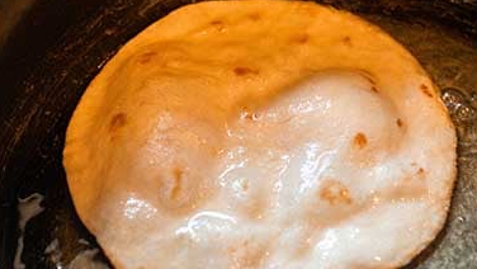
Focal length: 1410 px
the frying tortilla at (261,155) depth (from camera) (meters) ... 0.52
